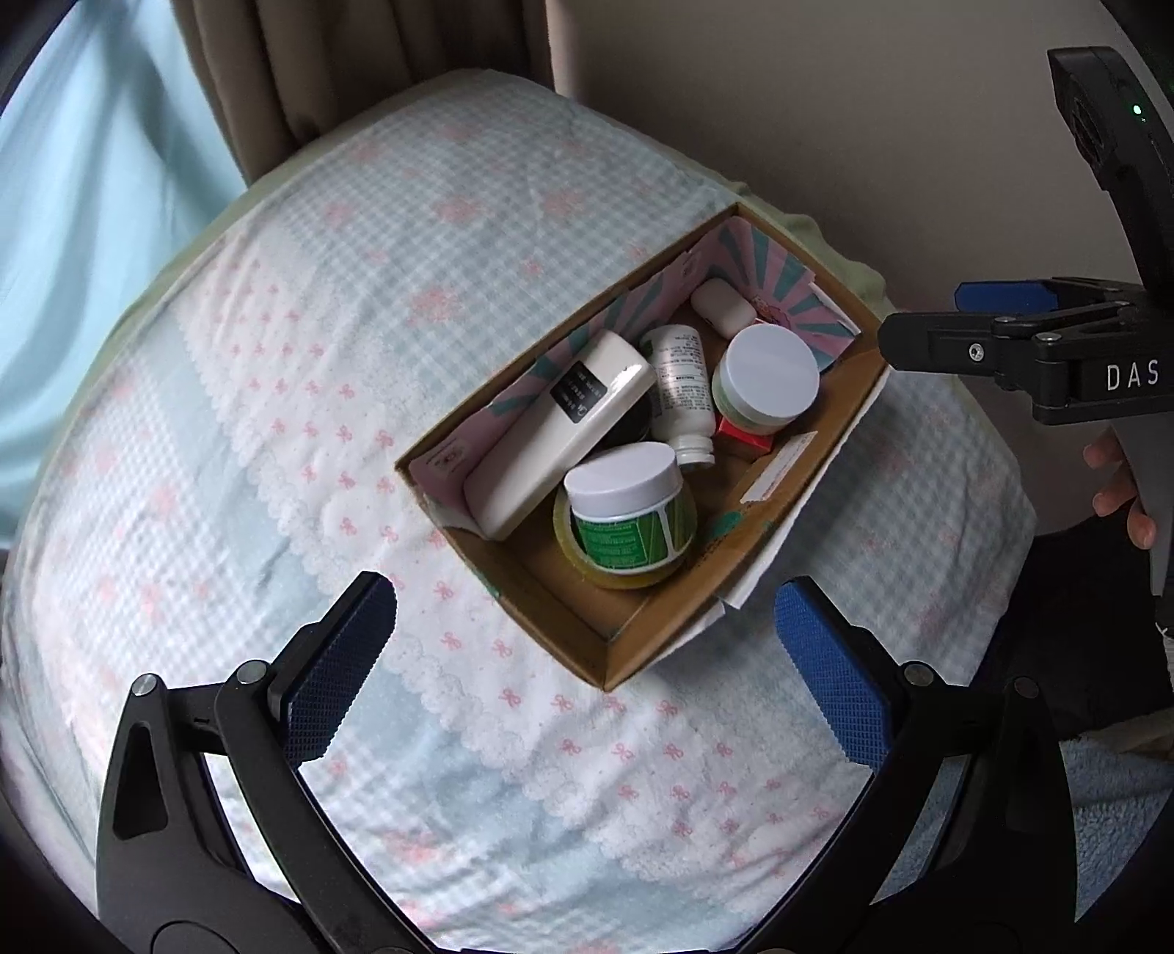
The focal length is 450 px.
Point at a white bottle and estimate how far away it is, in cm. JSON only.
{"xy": [678, 393], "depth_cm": 31.7}
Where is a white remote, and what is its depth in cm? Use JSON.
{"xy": [566, 434], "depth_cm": 28.2}
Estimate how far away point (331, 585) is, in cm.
31.1
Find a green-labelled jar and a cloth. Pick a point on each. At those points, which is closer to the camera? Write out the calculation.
Green-labelled jar: at (627, 510), depth ≈ 24.2 cm
Cloth: at (293, 412), depth ≈ 34.7 cm
Depths: 24.2 < 34.7
Closer: green-labelled jar
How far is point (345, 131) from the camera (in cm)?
47.0
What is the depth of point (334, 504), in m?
0.33
